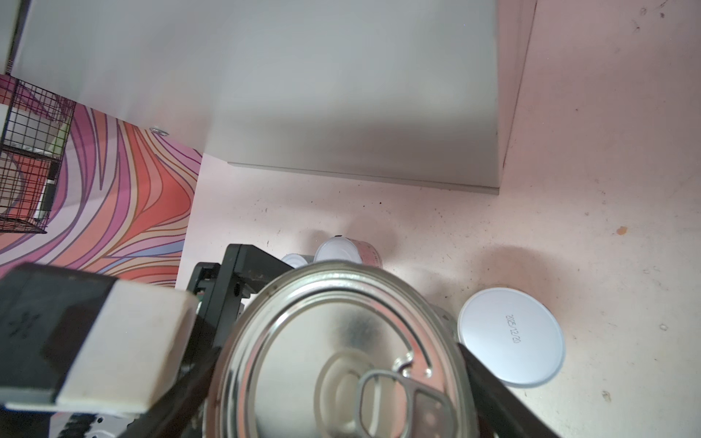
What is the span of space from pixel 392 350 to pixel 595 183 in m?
0.290

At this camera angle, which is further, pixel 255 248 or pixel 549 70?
pixel 549 70

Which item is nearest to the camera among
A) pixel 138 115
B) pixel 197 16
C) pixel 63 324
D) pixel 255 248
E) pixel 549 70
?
pixel 63 324

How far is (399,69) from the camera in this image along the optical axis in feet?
0.399

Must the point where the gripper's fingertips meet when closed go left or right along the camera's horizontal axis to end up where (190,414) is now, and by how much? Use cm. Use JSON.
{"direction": "left", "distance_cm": 4.1}

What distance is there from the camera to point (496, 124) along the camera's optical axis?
0.483 feet

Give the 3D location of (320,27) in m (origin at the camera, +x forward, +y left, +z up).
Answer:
(0.109, 0.007, 0.079)

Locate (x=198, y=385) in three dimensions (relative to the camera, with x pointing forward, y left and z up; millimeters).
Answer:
(74, 41, -48)

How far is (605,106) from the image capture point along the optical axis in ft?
0.798

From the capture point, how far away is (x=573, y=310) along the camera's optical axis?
232 millimetres

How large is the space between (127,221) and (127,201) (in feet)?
0.152

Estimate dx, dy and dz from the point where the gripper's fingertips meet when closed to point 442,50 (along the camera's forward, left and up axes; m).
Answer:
(0.010, -0.046, 0.117)

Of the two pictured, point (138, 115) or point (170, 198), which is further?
point (170, 198)

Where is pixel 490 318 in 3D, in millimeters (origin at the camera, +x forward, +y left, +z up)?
(217, -137, -83)

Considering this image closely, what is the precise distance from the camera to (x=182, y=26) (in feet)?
0.428

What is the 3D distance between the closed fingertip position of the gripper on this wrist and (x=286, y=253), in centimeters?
36.5

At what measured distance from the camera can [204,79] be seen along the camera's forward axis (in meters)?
0.187

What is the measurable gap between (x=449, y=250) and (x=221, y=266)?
0.837 ft

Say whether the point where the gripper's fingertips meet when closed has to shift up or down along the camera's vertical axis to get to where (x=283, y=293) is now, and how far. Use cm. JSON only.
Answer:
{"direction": "up", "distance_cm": 2.6}

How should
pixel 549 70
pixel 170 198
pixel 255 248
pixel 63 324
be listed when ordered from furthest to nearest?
pixel 170 198 → pixel 549 70 → pixel 255 248 → pixel 63 324

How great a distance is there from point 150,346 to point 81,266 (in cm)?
71.5

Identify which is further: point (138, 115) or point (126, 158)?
point (126, 158)

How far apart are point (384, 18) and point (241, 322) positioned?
11.9 cm

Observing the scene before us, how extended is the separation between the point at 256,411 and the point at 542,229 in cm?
30.0

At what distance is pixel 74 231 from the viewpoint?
0.540 meters

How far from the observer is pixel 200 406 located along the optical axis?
76mm

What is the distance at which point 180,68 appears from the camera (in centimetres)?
17.9
